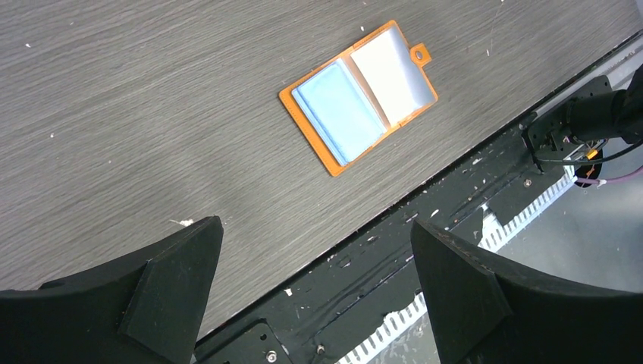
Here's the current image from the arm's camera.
I need to know: is point (269, 121) nearer the camera than point (405, 192) is?
1) No 2) Yes
2
Determine the distance from point (125, 330) to point (346, 235).
1) 0.155 m 2) 0.083 m 3) 0.542 m 4) 0.290 m
4
Give me the depth of point (125, 330).
1) 0.155 m 2) 0.076 m 3) 0.222 m 4) 0.109 m
2
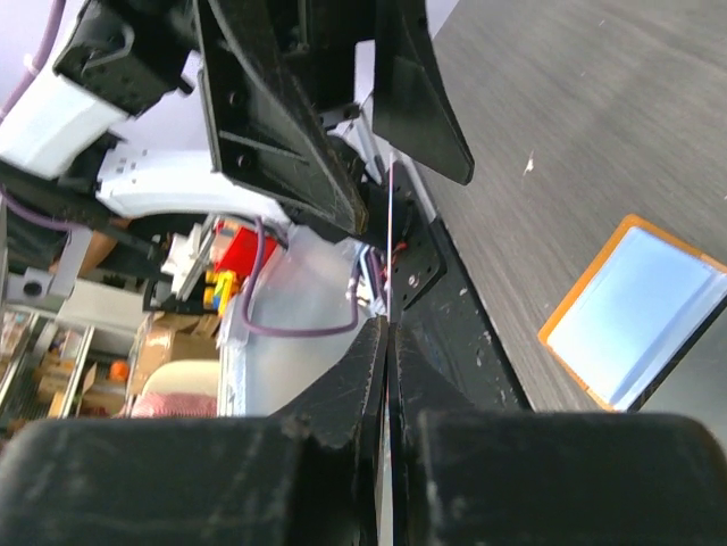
I need to know: is point (120, 26) nearer the camera than point (429, 334) is?
1) Yes 2) No
1
Determine the distance from point (429, 334) to point (59, 198).
1) 0.384 m 2) 0.194 m 3) 0.049 m 4) 0.098 m
1
Give me the depth of point (59, 198).
1) 0.264 m 2) 0.498 m
2
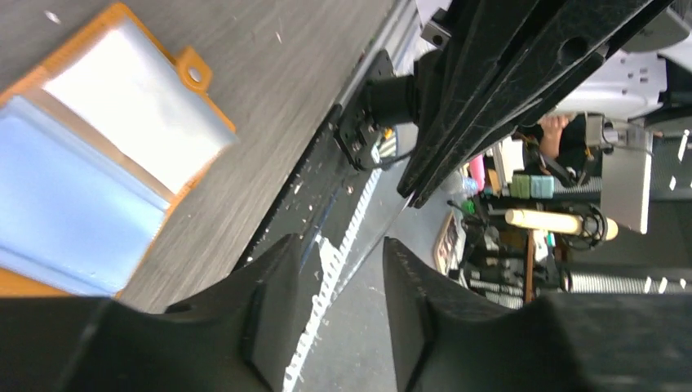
I need to know: is point (539, 287) nearer the camera than point (582, 282) is?
1) No 2) Yes
2
Determine the distance from point (582, 282) to point (323, 291).
1) 2.185 m 2) 7.614 m 3) 1.171 m 4) 4.079 m
4
Give me the depth of point (615, 182).
1) 0.909 m 2) 0.502 m 3) 1.646 m
1
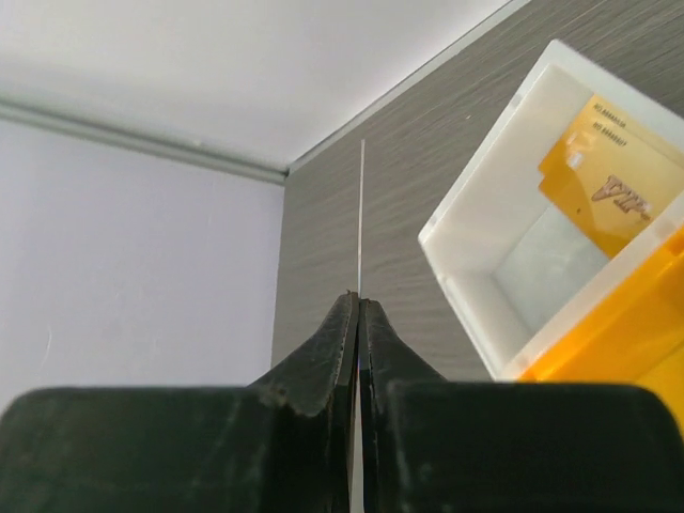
I need to know: is point (575, 133) nearer the camera than point (41, 242) is?
1) No 2) Yes
2
Determine the distance from point (41, 242) to point (633, 279).
1) 0.383 m 2) 0.703 m
2
Give me the depth of point (534, 340).
1) 0.100 m 2) 0.216 m
2
